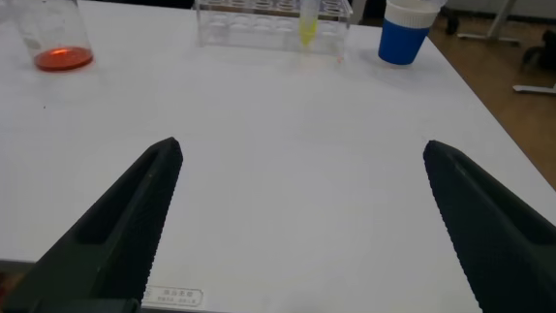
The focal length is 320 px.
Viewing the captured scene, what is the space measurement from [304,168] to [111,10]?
55.9 centimetres

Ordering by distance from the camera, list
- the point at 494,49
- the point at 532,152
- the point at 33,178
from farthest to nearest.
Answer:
the point at 494,49
the point at 532,152
the point at 33,178

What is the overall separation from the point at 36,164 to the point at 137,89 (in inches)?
6.09

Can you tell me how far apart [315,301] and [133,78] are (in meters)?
0.373

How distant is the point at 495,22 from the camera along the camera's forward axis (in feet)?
8.635

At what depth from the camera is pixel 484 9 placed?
3.212 meters

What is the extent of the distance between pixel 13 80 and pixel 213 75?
0.255 meters

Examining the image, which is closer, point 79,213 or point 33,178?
point 79,213

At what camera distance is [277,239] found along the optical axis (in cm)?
25.2

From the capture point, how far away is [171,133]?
0.346m

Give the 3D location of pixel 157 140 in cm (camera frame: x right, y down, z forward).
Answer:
(-12.8, -1.7, 33.5)

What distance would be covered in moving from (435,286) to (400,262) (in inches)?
1.13

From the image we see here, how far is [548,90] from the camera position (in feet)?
6.639

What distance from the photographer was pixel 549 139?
168.5cm

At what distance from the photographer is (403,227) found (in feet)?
0.885

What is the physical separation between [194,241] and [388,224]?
0.165 metres

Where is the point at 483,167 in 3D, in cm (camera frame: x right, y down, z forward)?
(22.3, 1.2, 33.6)

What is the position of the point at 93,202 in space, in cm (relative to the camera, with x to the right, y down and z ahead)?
(-15.8, 3.9, 26.8)

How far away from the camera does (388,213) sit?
0.281m

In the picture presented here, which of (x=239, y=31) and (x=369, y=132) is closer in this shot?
(x=369, y=132)

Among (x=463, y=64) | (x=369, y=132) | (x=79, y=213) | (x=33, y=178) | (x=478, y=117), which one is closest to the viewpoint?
(x=79, y=213)

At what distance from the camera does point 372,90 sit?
447mm

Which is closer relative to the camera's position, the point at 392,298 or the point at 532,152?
the point at 392,298
